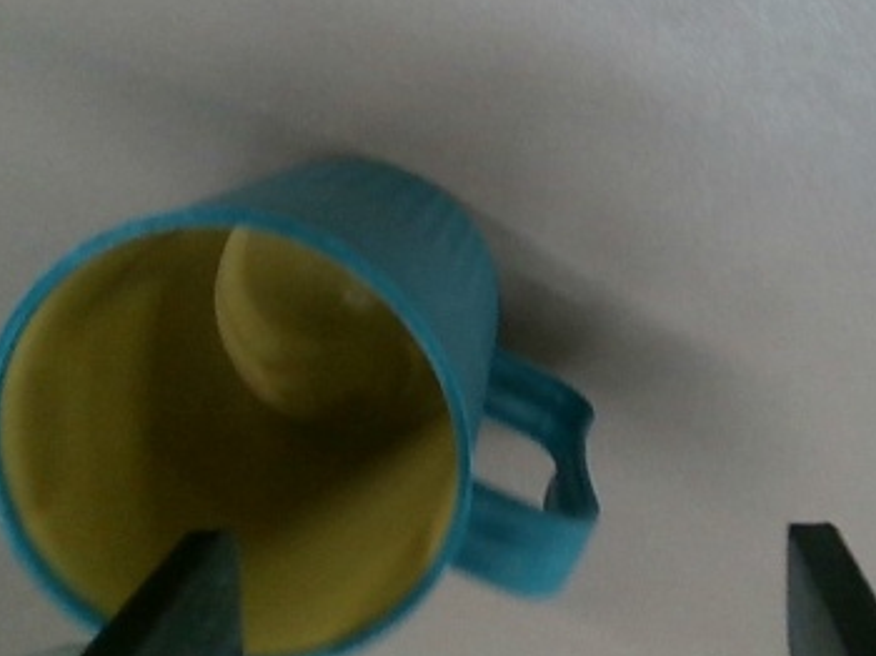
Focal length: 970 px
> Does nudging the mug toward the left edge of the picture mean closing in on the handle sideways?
no
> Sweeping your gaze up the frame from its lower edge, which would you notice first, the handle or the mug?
the handle
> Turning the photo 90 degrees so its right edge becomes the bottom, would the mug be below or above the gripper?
above
